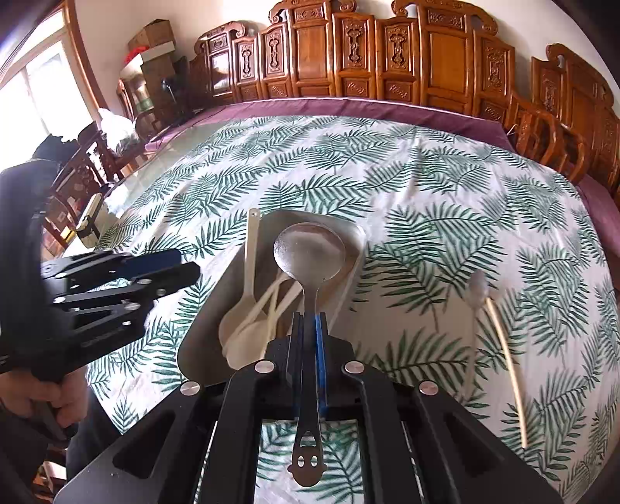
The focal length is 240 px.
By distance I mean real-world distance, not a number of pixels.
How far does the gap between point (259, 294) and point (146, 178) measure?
616 mm

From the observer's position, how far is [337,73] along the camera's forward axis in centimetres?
96.0

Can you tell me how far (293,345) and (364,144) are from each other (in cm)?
46.9

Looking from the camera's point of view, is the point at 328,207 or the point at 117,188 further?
the point at 117,188

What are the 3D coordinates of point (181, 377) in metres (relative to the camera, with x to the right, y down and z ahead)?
(-0.147, 0.133, 0.223)

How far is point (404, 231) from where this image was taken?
11.73 inches

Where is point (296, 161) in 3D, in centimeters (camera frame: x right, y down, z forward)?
(-2.5, -19.6, 44.0)

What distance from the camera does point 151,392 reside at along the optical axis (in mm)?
212

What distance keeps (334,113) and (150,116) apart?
1.340 metres

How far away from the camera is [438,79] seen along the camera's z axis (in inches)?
29.52

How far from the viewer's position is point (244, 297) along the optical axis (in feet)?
0.796

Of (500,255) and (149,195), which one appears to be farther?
(149,195)

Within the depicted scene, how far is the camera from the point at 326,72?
98.0cm

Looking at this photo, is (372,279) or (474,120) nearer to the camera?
(372,279)

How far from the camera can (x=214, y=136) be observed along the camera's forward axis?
64.0 cm

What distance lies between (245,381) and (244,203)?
35.4cm

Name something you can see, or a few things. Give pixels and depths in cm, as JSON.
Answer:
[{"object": "tray", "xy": [201, 333], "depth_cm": 21.0}, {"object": "large metal spoon", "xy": [308, 254], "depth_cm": 14.9}, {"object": "small metal spoon", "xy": [478, 294], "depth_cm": 21.6}, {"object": "wooden chopstick", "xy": [506, 349], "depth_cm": 18.0}, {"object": "white utensils", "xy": [249, 328], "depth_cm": 22.6}]

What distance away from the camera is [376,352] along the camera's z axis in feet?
0.707
